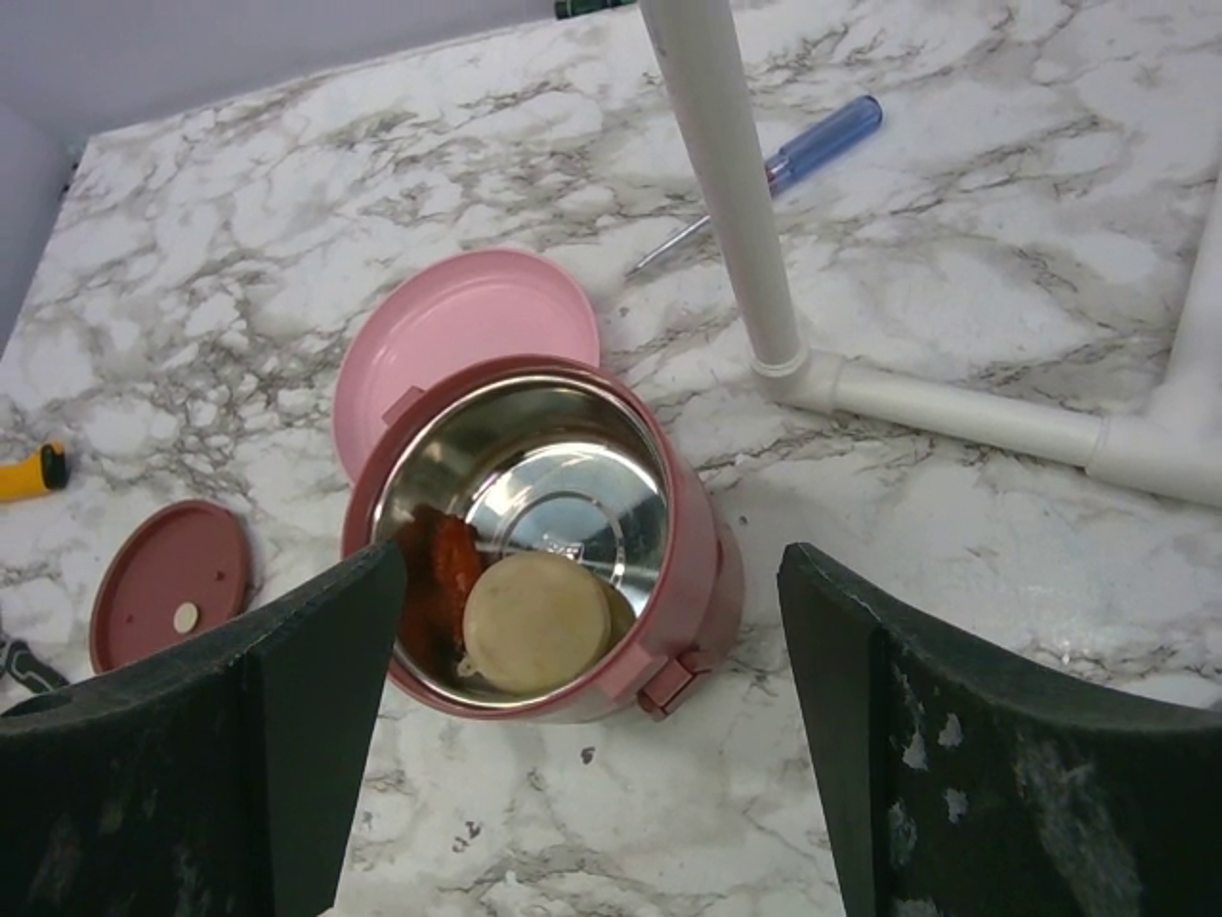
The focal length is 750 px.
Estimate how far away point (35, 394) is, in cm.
68.8
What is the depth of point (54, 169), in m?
0.831
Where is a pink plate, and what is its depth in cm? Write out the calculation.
Pixel: (489, 304)
Opposite edges: (335, 400), (578, 284)
Size in the image = √((578 - 335)² + (400 - 284)²) = 269 px
True size ≈ 19.1 cm
Depth = focal length · true size / size in the image = 750 · 19.1 / 269 = 53.3 cm
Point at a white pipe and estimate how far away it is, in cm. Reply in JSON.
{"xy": [694, 37], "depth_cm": 21.5}
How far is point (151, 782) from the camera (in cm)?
7.0
